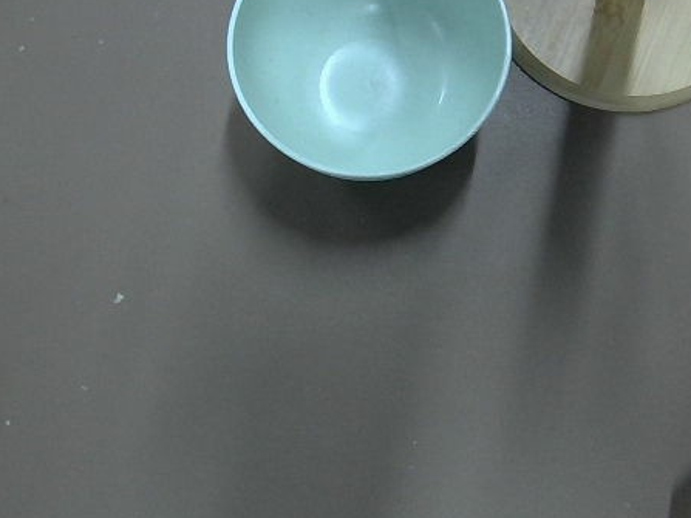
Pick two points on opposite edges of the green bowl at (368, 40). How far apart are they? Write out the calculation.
True size ≈ 13.3 cm
Opposite edges: (228, 46), (510, 46)
Size in pixels = 510 - 228 = 282 px
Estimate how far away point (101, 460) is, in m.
0.36
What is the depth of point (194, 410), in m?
0.36
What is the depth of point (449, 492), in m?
0.35
